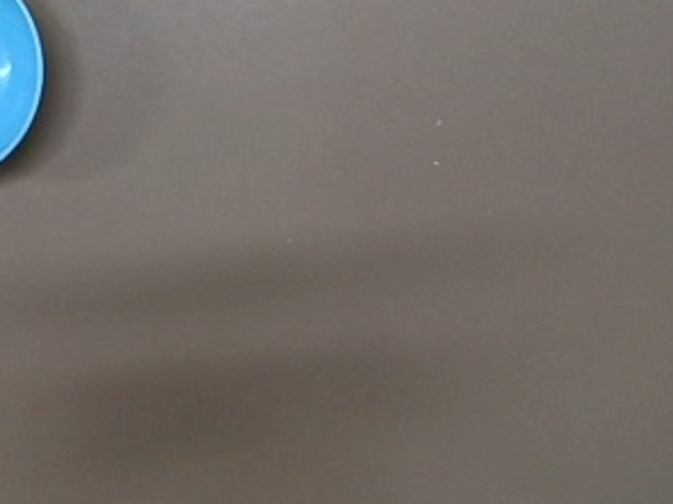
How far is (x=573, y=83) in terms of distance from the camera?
21.91 inches

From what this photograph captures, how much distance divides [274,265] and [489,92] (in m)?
0.168

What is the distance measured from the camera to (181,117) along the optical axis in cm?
53.1

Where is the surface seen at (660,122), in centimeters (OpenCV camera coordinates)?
(19.4, -8.0, 56.8)

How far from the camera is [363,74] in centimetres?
54.0

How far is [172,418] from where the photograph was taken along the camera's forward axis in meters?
0.566

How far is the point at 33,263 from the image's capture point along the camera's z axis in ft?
1.761

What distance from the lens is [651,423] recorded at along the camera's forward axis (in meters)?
0.603

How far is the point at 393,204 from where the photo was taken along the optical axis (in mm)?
557

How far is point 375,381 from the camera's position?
57.7 cm

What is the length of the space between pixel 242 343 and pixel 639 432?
26.0 centimetres

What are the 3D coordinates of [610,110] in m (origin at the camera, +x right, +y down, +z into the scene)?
(0.163, -0.087, 0.562)

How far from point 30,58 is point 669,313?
1.388ft

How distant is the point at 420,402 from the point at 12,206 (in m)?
0.287

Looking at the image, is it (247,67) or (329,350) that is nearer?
(247,67)

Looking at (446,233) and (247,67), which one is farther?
(446,233)

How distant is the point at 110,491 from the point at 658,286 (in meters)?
0.371

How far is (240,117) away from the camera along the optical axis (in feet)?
1.758

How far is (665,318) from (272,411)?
0.253 m

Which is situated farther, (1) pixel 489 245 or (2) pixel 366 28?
(1) pixel 489 245

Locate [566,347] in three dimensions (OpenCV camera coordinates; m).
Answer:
(0.142, 0.059, 0.587)
